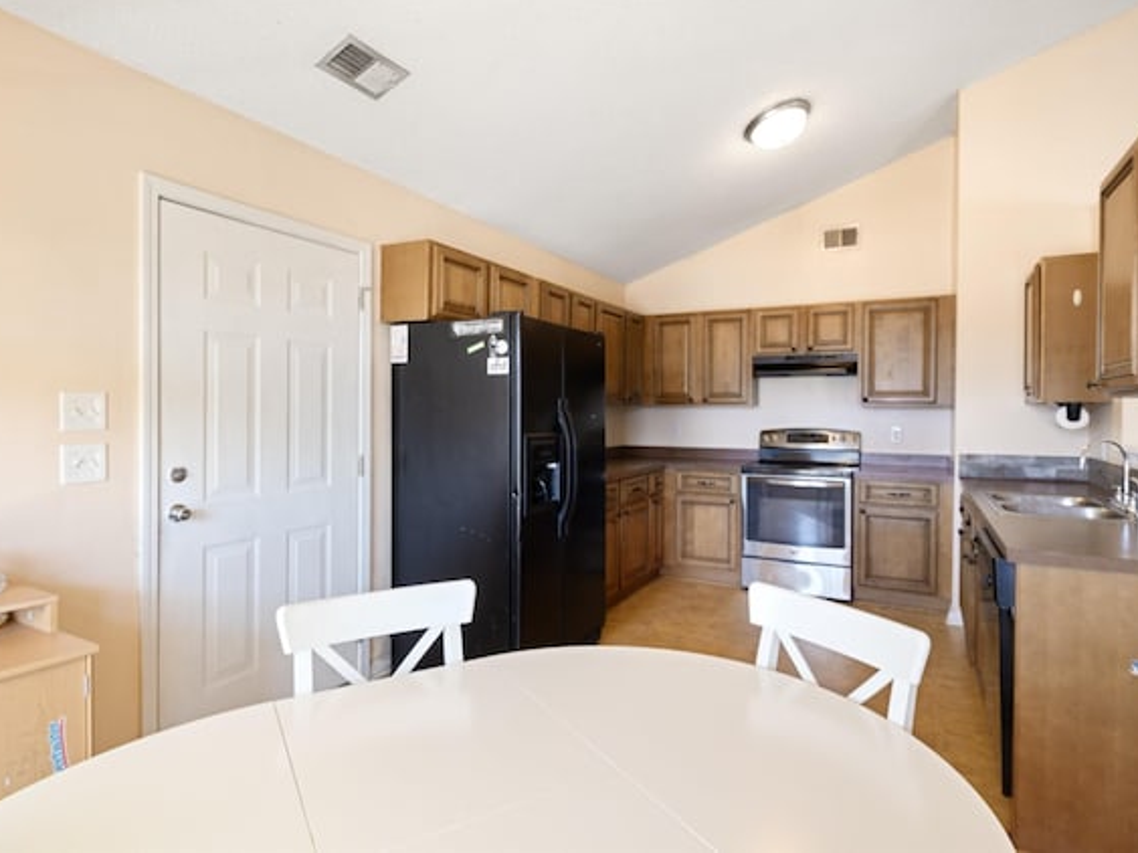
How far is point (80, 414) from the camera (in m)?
1.850
